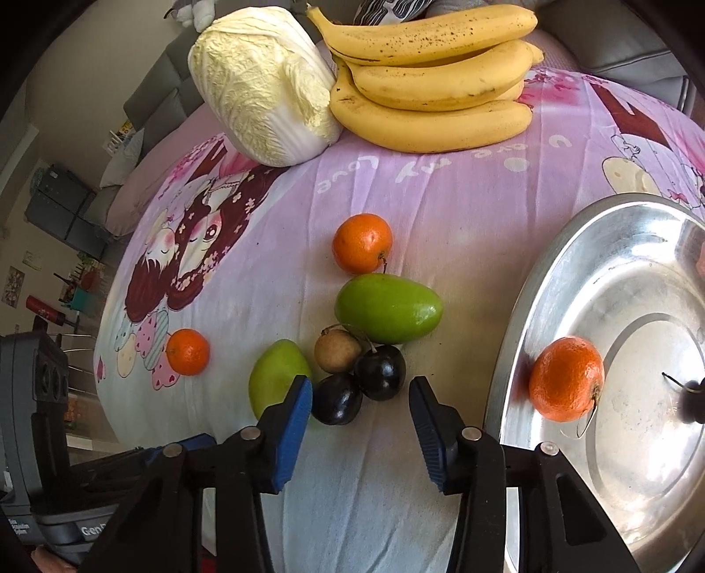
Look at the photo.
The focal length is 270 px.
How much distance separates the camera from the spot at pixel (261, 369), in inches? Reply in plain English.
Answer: The depth of the spot at pixel (261, 369) is 5.5 inches.
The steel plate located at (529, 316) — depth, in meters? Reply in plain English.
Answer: Along the camera's viewing axis, the steel plate located at (529, 316) is 0.093 meters out.
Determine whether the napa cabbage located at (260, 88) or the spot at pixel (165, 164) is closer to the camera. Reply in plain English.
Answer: Between the napa cabbage located at (260, 88) and the spot at pixel (165, 164), the lens is nearest to the napa cabbage located at (260, 88).
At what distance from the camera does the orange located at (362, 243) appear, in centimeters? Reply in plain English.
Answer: The camera is separated from the orange located at (362, 243) by 14.3 centimeters.
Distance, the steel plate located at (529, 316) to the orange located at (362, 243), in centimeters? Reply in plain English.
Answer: Measured point to point, the steel plate located at (529, 316) and the orange located at (362, 243) are 9.1 centimeters apart.
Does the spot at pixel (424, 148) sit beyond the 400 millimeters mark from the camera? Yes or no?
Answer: no
